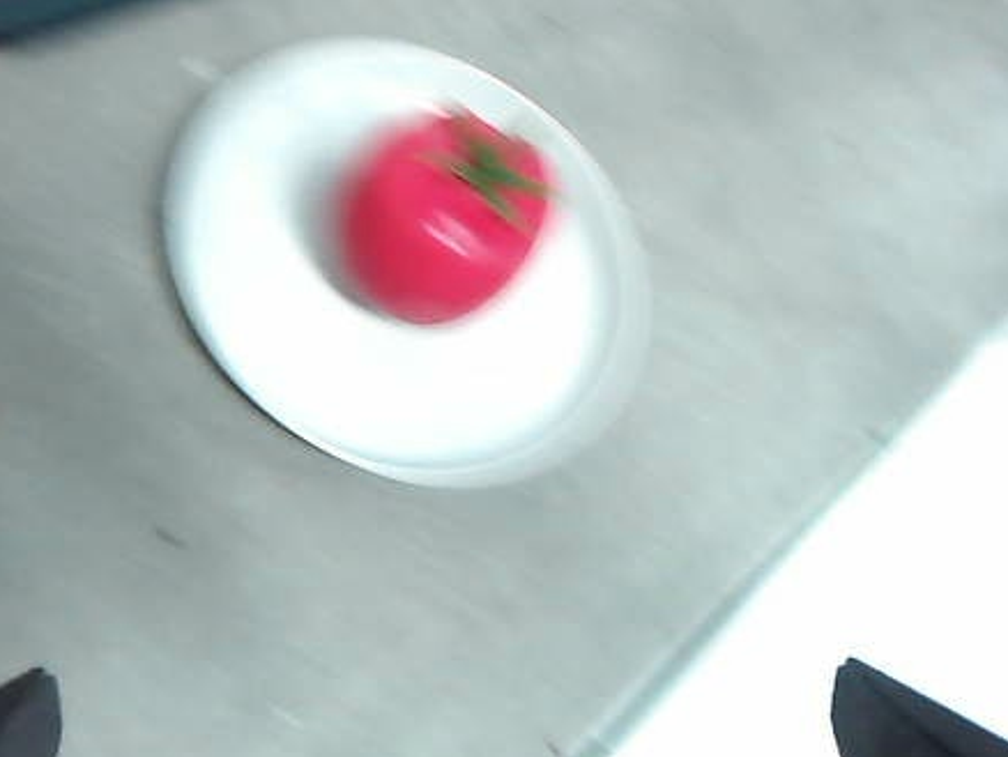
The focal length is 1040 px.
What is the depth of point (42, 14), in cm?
39.2
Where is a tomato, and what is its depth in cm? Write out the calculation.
Location: (438, 231)
Endpoints: (361, 295), (518, 138)
Size in pixels = sqrt((518 - 361)^2 + (295 - 138)^2) = 222 px
Actual size: about 8.1 cm
Distance = focal length * actual size / size in pixels = 1040 * 8.1 / 222 = 37.9 cm
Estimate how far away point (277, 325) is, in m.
0.390
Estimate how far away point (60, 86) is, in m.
0.392
